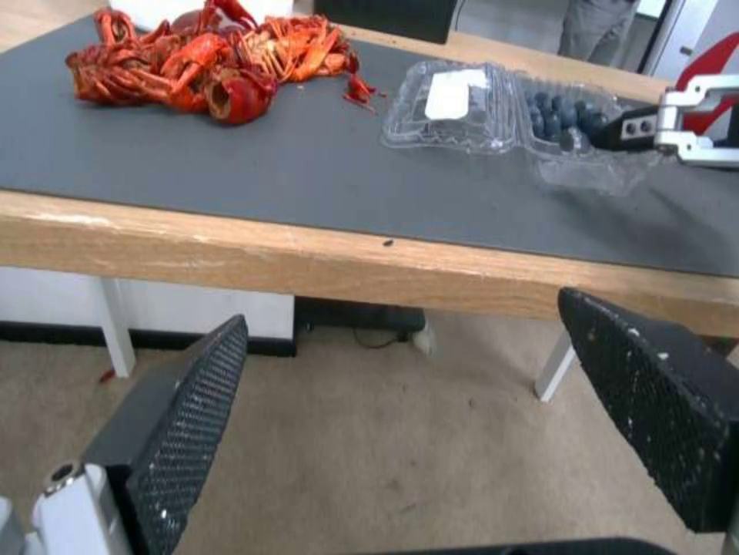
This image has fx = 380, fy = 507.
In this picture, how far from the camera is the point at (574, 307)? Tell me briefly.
Approximately 10.8 cm.

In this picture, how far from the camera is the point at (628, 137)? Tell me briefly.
Approximately 25.5 cm.

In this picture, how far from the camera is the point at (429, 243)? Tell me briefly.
Approximately 21.0 cm.

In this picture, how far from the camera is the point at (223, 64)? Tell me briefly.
Approximately 26.2 cm.

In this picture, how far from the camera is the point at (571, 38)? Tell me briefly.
Approximately 200.4 cm.

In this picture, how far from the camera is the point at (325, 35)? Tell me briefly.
Approximately 37.5 cm.

